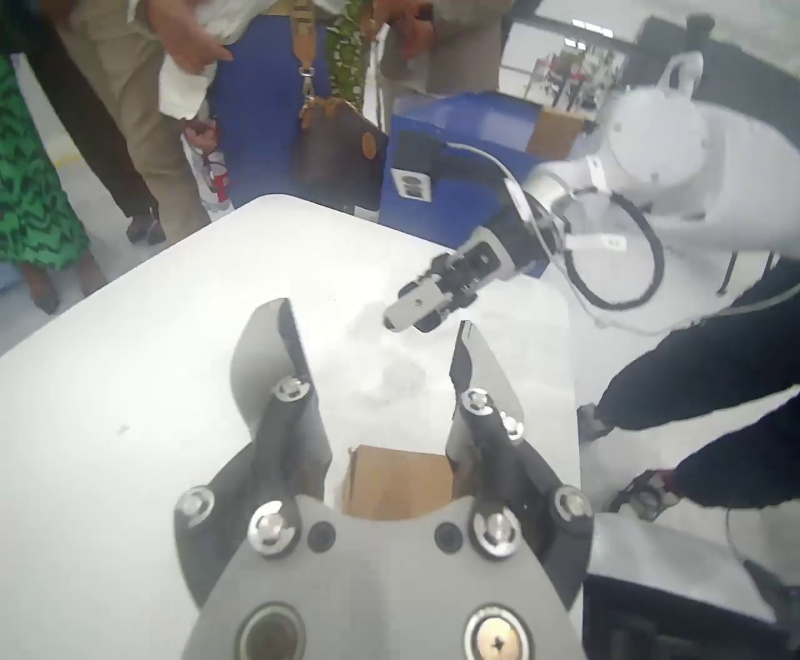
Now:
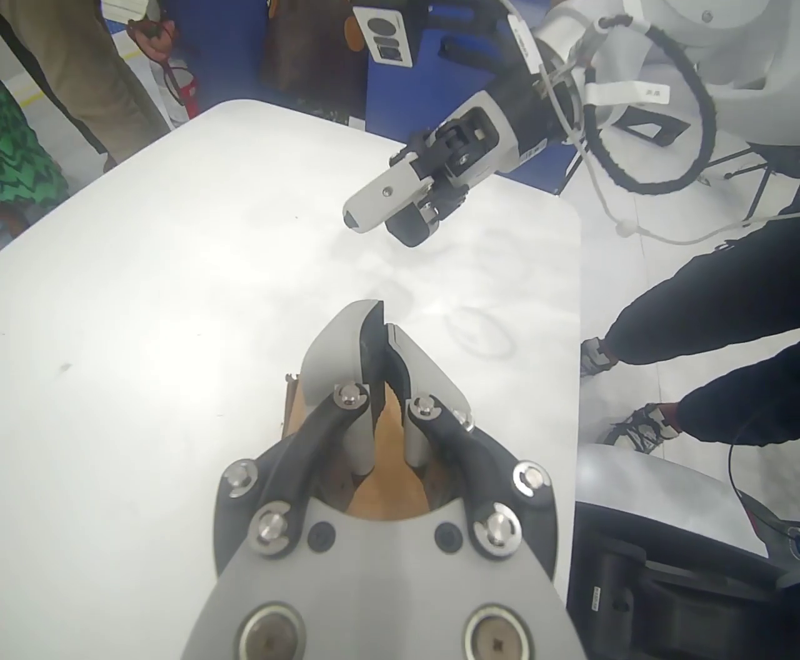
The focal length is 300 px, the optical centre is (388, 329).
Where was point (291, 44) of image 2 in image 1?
[319, 151]
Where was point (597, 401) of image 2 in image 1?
[598, 468]
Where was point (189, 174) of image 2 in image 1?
[232, 258]
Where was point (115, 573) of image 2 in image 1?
[162, 634]
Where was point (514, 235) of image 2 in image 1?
[511, 318]
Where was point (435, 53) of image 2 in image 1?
hidden
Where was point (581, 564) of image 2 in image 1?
[592, 642]
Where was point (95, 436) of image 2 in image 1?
[145, 499]
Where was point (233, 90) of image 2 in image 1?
[266, 183]
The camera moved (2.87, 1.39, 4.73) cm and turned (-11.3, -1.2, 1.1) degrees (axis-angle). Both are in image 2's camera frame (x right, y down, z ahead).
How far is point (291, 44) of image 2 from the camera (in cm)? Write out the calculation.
Match in image 1: (319, 151)
Lens distortion: too large to triangulate
Depth: about 51.2 cm
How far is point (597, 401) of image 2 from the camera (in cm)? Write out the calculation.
Match in image 1: (598, 468)
Lens distortion: too large to triangulate
Depth: about 103.3 cm
